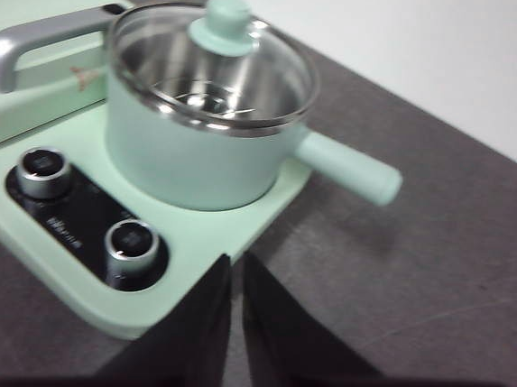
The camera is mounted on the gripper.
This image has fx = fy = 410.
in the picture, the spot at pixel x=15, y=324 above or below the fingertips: below
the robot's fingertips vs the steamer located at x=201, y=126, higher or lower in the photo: lower
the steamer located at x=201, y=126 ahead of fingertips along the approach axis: 6 in
